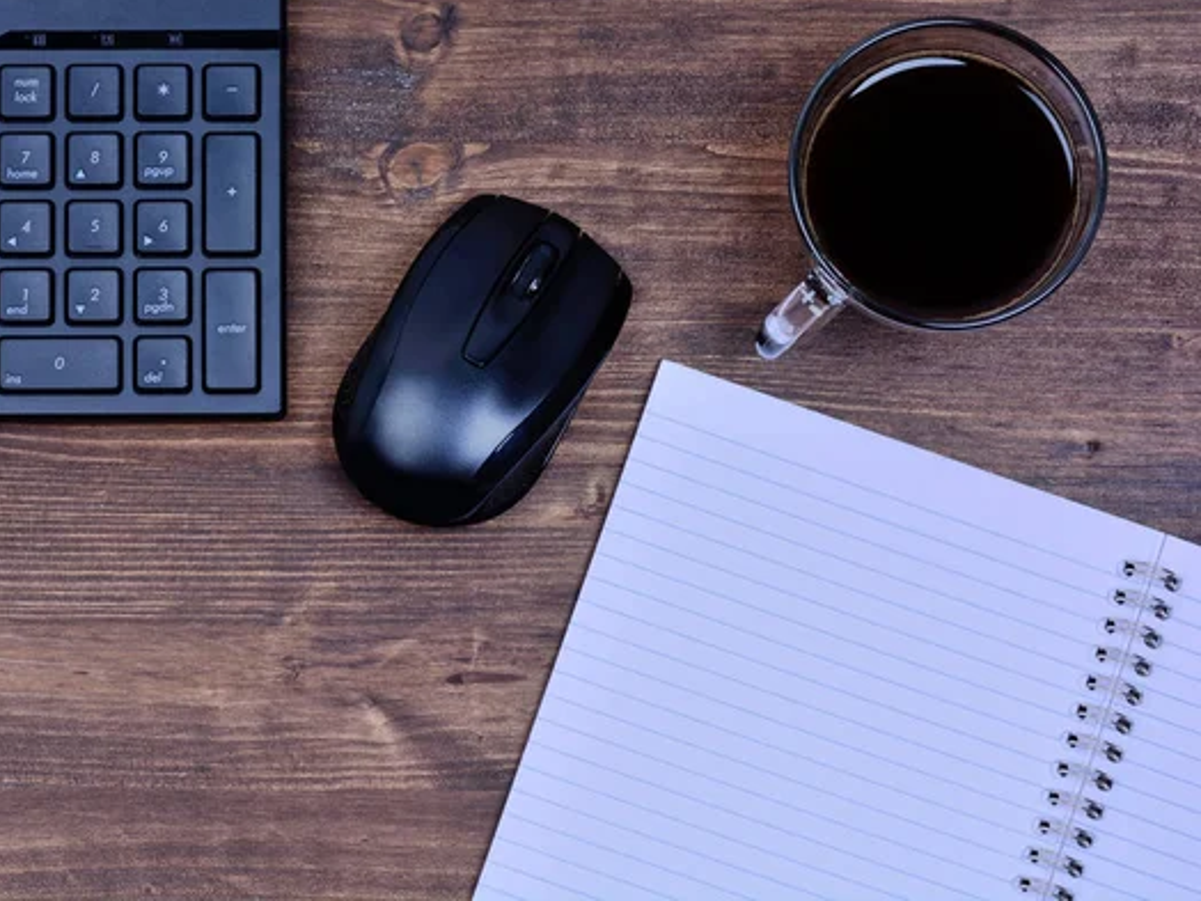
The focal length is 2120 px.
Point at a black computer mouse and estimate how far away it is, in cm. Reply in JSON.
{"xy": [477, 363], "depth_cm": 60.1}
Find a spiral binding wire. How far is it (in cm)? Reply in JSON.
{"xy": [1099, 732], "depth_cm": 63.6}
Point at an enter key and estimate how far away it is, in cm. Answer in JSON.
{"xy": [232, 331], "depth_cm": 62.1}
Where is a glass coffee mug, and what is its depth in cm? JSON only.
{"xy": [940, 179], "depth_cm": 61.5}
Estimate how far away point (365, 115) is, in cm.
64.6
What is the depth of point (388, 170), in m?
0.65
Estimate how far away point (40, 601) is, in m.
0.64
